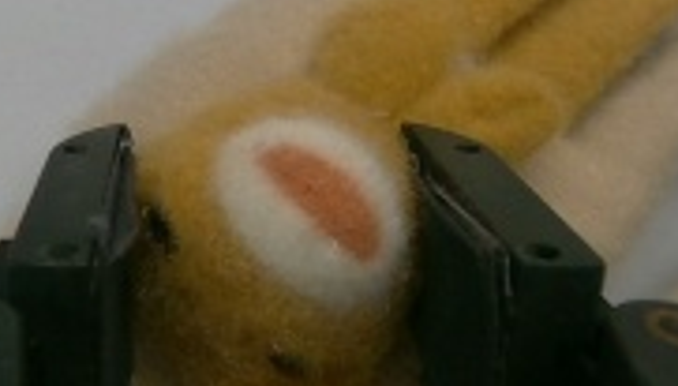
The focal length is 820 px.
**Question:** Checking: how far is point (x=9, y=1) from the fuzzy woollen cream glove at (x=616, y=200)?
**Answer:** 11.2 cm

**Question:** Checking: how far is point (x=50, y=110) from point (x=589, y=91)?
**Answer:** 8.8 cm

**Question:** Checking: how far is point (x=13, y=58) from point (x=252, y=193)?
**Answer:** 8.3 cm

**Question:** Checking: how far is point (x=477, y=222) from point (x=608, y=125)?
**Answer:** 4.9 cm

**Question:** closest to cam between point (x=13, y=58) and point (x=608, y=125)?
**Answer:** point (x=608, y=125)

